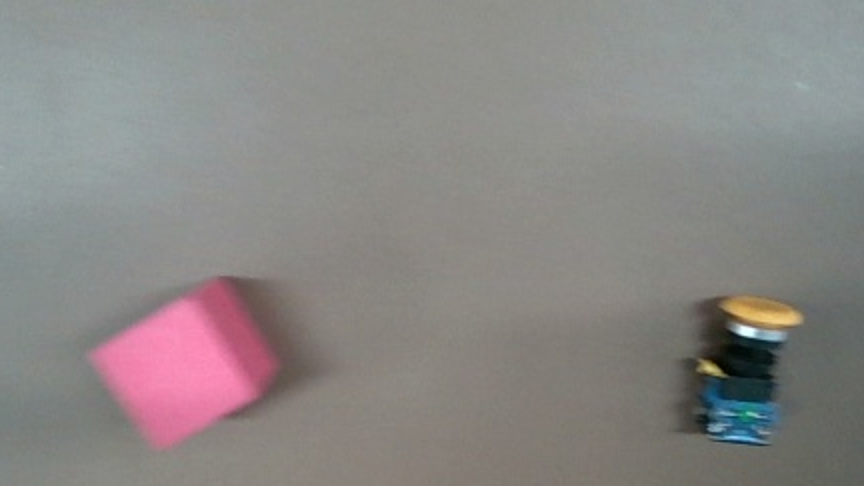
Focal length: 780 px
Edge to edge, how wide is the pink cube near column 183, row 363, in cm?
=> approx. 8.3 centimetres
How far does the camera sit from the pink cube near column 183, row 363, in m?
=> approx. 0.378 metres
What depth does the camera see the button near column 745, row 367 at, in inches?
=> approx. 16.4 inches
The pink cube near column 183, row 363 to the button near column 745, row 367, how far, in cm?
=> approx. 29.3 centimetres
